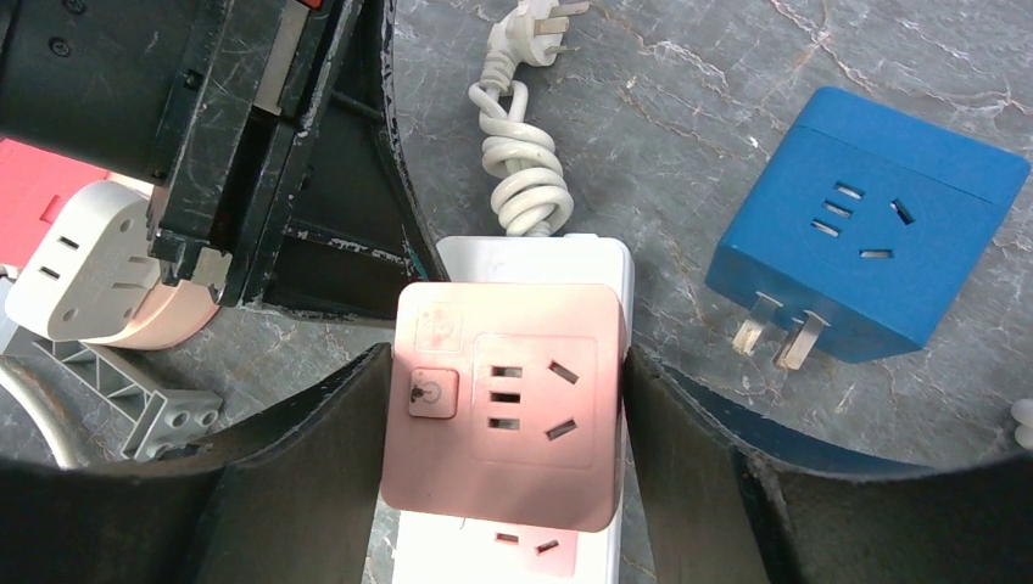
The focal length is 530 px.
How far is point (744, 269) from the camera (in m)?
0.163
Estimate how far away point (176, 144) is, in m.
0.125
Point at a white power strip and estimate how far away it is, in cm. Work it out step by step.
Location: (88, 279)
Endpoints: (48, 337), (142, 196)
Size in the image = sqrt((142 - 48)^2 + (337 - 196)^2) = 169 px
Physical size ≈ 6.3 cm
Depth = focal length * physical size / size in the image = 530 * 6.3 / 169 = 19.8 cm
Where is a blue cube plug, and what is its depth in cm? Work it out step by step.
Location: (872, 212)
Endpoints: (779, 364), (927, 123)
Size in the image = sqrt((927 - 779)^2 + (364 - 123)^2) = 283 px
Physical size ≈ 7.9 cm
Depth = focal length * physical size / size in the image = 530 * 7.9 / 283 = 14.8 cm
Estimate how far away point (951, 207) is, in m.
0.141
